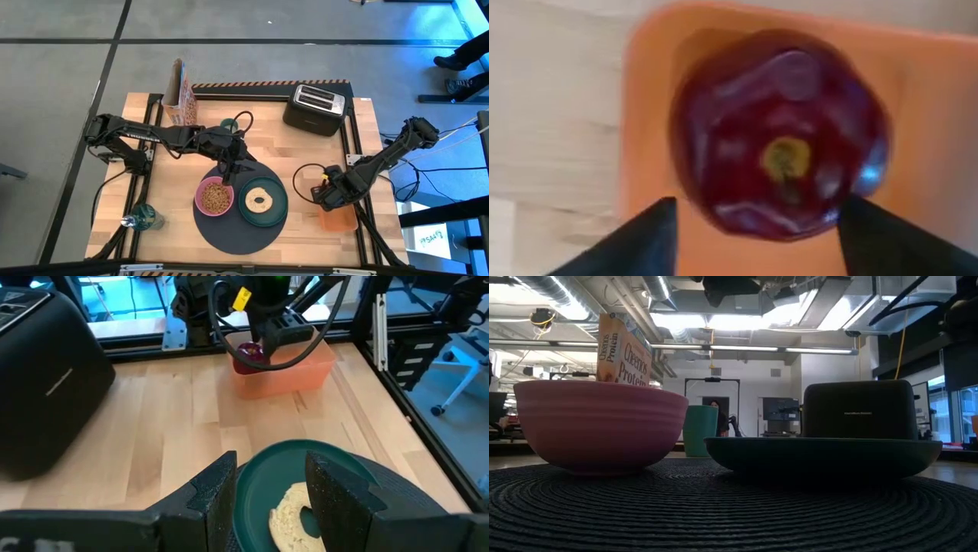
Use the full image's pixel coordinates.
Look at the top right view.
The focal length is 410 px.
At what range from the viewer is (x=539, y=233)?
20.3 centimetres

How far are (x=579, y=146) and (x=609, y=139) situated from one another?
15 mm

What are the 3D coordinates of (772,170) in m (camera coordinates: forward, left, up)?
(0.110, -0.011, -0.009)

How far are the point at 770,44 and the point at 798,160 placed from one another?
0.109ft

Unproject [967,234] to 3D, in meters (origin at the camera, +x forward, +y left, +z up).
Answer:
(0.160, -0.092, -0.038)

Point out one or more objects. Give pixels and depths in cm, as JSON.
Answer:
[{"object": "dark-red fruit", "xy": [782, 133], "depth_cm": 10.9}]

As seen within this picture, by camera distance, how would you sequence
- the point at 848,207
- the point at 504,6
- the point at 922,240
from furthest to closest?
the point at 504,6 → the point at 848,207 → the point at 922,240

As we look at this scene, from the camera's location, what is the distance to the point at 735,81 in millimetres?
111

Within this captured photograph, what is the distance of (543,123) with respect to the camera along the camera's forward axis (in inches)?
7.28

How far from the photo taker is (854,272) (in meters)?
0.097

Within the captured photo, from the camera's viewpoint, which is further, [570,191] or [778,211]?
[570,191]

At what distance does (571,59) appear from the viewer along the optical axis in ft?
0.579

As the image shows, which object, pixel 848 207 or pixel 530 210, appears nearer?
pixel 848 207

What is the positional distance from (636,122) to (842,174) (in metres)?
0.107

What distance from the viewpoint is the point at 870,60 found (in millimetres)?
182

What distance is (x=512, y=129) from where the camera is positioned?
185 millimetres

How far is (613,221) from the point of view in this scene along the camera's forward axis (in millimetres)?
203

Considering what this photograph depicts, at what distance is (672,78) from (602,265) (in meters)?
0.124
